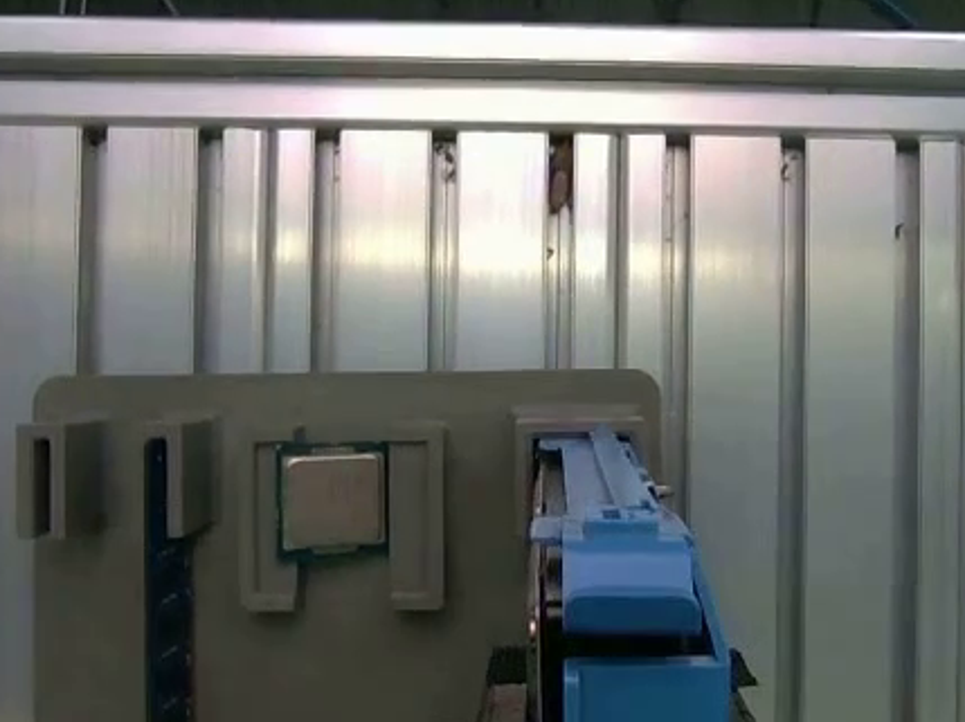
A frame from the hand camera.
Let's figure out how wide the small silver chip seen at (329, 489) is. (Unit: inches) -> 1.2in.
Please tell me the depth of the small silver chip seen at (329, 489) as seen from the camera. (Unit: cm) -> 28.4cm.
